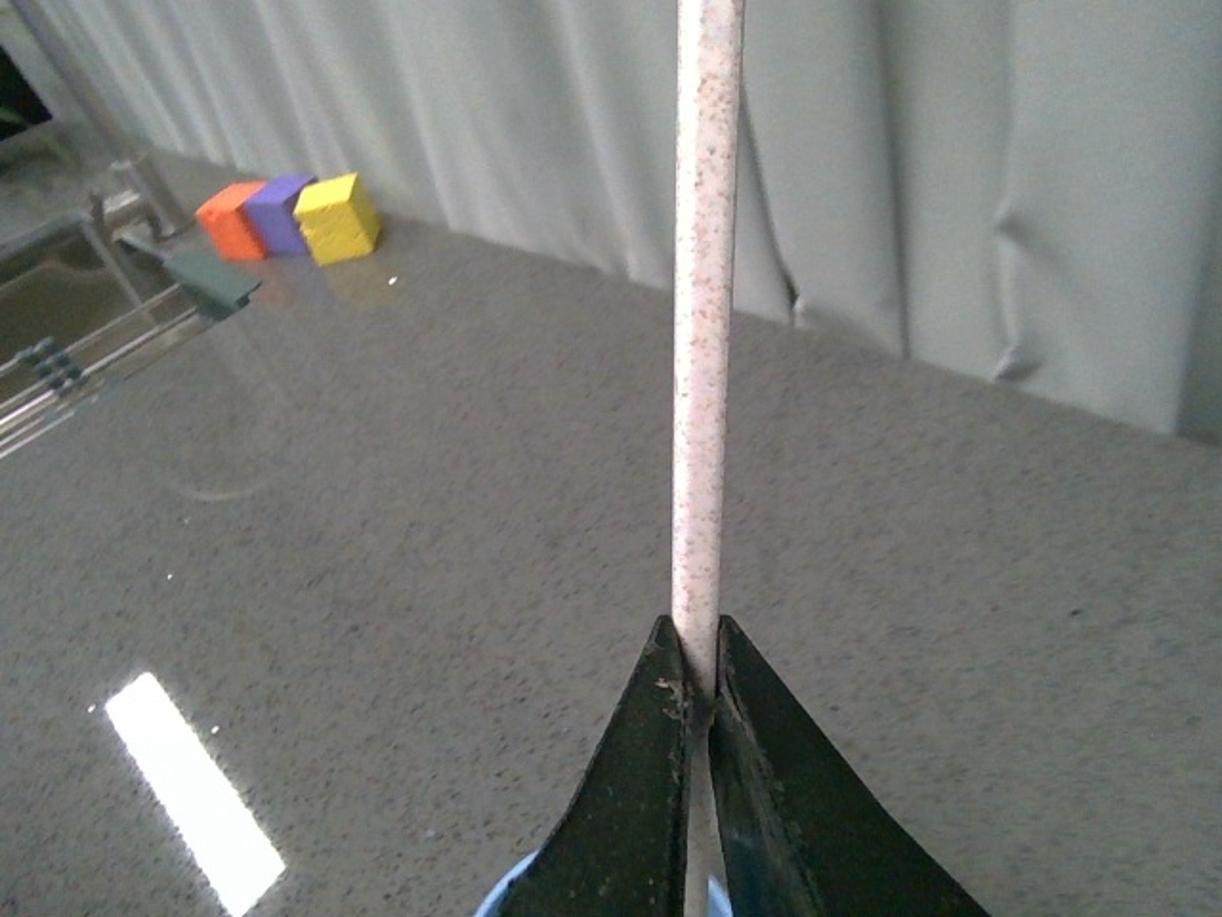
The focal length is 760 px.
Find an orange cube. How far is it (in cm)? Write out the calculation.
Pixel: (222, 218)
Opposite edges: (230, 186), (232, 259)
Size in the image = sqrt((232 - 230)^2 + (259 - 186)^2) = 73 px
Real size ≈ 7.8 cm
Distance = focal length * real size / size in the image = 760 * 7.8 / 73 = 81.2 cm
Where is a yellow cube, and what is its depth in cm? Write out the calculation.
Pixel: (337, 218)
Opposite edges: (321, 182), (354, 257)
Size in the image = sqrt((354 - 321)^2 + (257 - 182)^2) = 82 px
Real size ≈ 8.1 cm
Distance = focal length * real size / size in the image = 760 * 8.1 / 82 = 75.1 cm
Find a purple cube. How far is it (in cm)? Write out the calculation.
Pixel: (270, 209)
Opposite edges: (279, 178), (279, 253)
Size in the image = 253 - 178 = 75 px
Real size ≈ 7.7 cm
Distance = focal length * real size / size in the image = 760 * 7.7 / 75 = 78.0 cm
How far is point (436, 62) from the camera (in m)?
0.622
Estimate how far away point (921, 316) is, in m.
0.481
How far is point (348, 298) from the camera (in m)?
0.710
